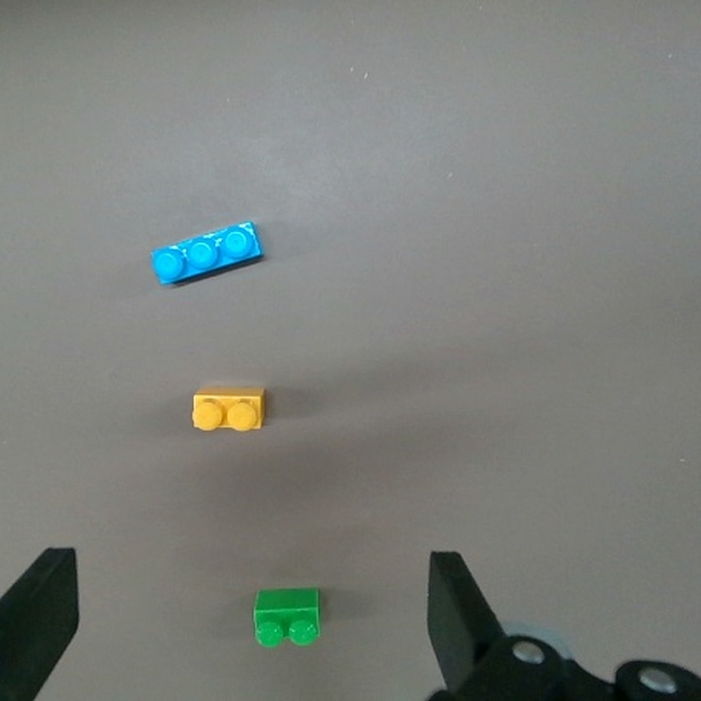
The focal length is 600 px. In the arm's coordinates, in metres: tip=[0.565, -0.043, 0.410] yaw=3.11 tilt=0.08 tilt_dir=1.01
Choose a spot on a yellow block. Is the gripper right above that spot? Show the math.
Yellow block: pixel (219, 408)
Spot straight below the gripper: (301, 333)
Offset right in the picture ~ -0.075 m
Offset up in the picture ~ -0.060 m
Picture right, in the arm's axes = (cos(yaw), sin(yaw)) = (cos(3.11), sin(3.11)) = (-1.000, 0.032)
Picture up, in the arm's axes = (-sin(yaw), cos(yaw)) = (-0.032, -1.000)
Move = offset right * picture right + offset up * picture up = -0.075 * (-1.000, 0.032) + (-0.060) * (-0.032, -1.000) = (0.077, 0.058) m
Target = tip + move = (0.565, -0.043) + (0.077, 0.058) = (0.642, 0.015) m
Length of the move = sqrt(0.077**2 + 0.058**2) = 0.096 m
Lined up (within 0.02 m)? 0.096 >= 0.02, so no
